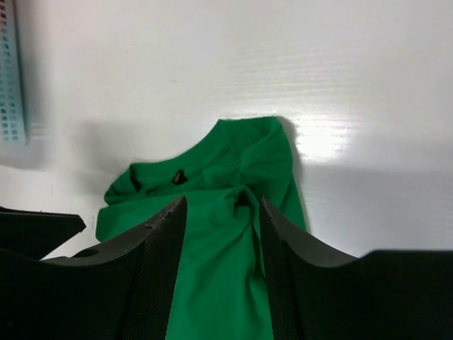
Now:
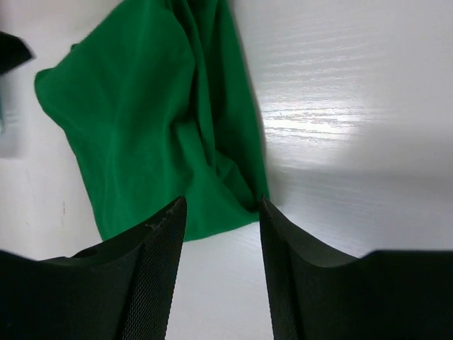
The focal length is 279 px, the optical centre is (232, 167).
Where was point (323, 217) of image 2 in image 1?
[376, 241]
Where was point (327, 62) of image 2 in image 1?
[388, 108]
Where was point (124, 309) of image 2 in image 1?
on the gripper
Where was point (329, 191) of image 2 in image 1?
[383, 218]
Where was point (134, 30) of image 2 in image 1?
moved
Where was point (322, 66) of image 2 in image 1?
[383, 111]
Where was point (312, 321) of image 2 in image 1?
on the gripper
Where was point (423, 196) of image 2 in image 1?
out of view
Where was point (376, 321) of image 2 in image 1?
on the gripper
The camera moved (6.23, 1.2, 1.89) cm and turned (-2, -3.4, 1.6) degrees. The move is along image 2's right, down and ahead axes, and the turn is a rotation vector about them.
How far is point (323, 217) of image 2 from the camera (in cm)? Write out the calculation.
Match in image 1: (376, 241)
Lens distortion: small
With the camera's turn undone = (376, 241) rotated by (2, 3.4, -1.6) degrees = (398, 229)
Parallax in x = 398 - 323 = 75 px
Pixels from centre = 398 - 232 = 166 px
Depth = (focal length × move right - pixels from centre × move ahead) / parallax = (279 × 6.23 - 166 × 1.89) / 75 = (1738.17 - 313.74) / 75 = 1424.43 / 75 = 19.0 cm
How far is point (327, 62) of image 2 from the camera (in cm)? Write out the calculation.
Match in image 1: (388, 108)
Lens distortion: small
With the camera's turn undone = (388, 108) rotated by (2, 3.4, -1.6) degrees = (410, 91)
Parallax in x = 410 - 327 = 83 px
Pixels from centre = 410 - 232 = 178 px
Depth = (focal length × move right - pixels from centre × move ahead) / parallax = (279 × 6.23 - 178 × 1.89) / 83 = (1738.17 - 336.42) / 83 = 1401.75 / 83 = 16.9 cm
